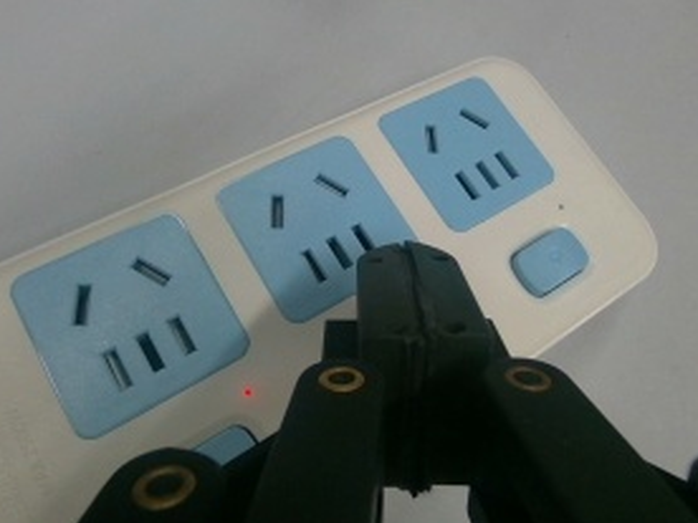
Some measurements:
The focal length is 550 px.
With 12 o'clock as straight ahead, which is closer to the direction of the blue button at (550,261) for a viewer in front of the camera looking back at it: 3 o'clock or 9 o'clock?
9 o'clock.
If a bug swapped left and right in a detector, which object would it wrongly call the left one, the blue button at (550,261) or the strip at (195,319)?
The blue button.
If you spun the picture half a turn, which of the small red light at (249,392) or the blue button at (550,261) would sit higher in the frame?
The small red light.
